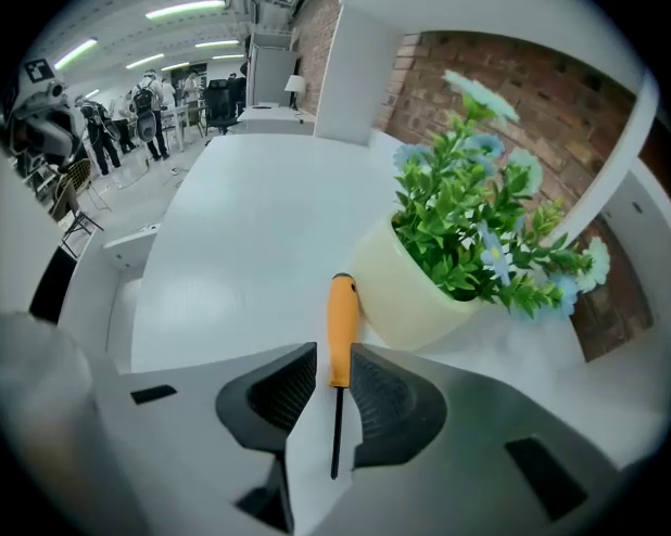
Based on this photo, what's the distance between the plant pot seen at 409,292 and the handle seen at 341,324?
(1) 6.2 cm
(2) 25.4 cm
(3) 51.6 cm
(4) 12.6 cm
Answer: 1
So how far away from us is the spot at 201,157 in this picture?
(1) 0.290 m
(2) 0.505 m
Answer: 1
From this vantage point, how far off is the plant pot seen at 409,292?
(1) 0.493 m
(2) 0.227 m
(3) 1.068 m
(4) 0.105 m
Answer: 4
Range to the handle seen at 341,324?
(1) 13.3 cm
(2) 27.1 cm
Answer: 1
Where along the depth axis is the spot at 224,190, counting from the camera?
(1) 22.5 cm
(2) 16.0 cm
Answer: 1
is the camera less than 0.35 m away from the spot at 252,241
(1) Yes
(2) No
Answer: 1
